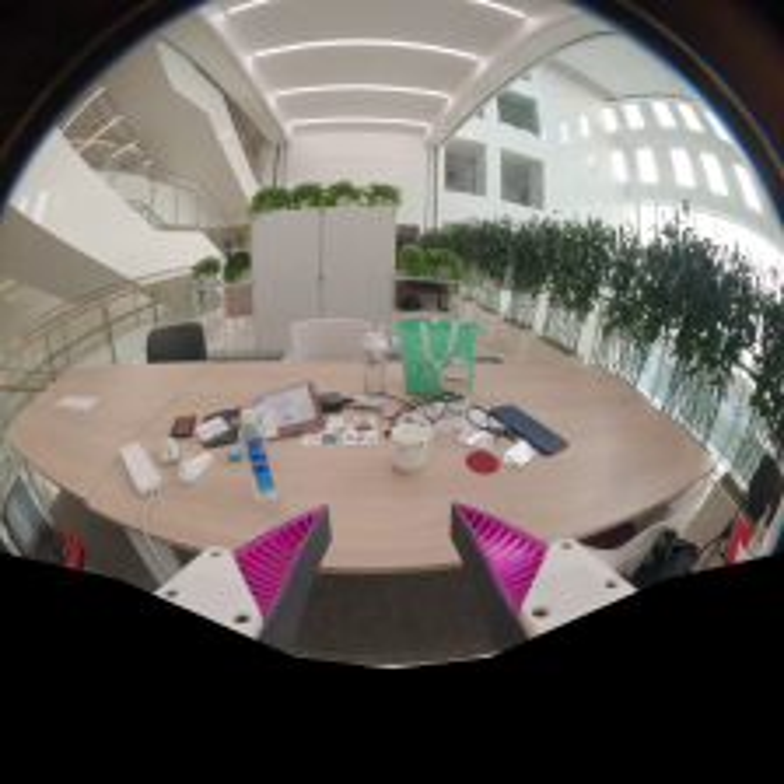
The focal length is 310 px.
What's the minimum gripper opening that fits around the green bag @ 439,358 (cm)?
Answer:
about 24.4 centimetres
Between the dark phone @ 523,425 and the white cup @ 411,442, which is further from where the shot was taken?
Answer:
the dark phone
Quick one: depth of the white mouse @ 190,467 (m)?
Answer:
about 0.597 metres
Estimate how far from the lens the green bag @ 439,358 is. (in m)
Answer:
about 1.048 metres
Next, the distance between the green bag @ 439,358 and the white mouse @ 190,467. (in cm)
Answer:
about 83.9 centimetres
